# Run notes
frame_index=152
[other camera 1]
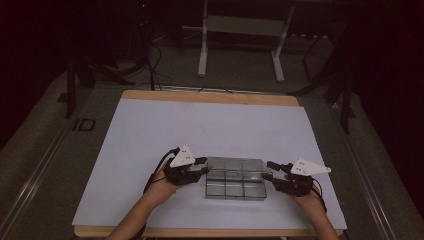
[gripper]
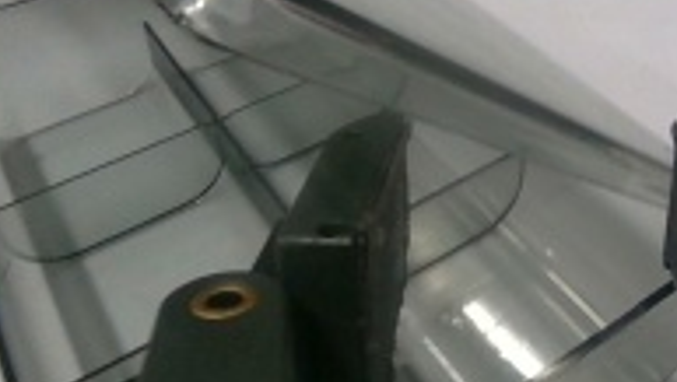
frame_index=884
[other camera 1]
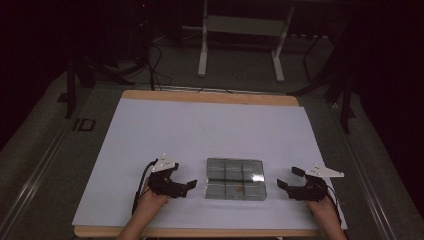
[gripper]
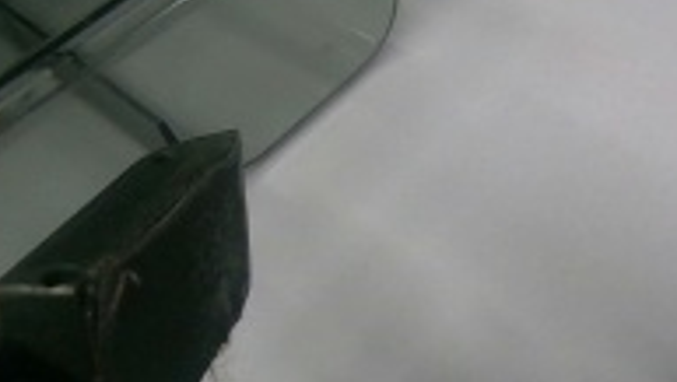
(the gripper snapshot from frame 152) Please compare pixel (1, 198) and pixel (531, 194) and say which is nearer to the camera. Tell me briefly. Should be pixel (531, 194).
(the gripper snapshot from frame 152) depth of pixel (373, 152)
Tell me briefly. Its depth is about 91 millimetres.
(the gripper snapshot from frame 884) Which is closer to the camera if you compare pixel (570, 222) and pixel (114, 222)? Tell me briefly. Pixel (114, 222) is closest.
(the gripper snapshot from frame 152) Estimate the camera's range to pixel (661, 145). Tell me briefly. Roughly 220 millimetres from the viewpoint.
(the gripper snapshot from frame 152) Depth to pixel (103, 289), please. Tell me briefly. It's 208 millimetres away.
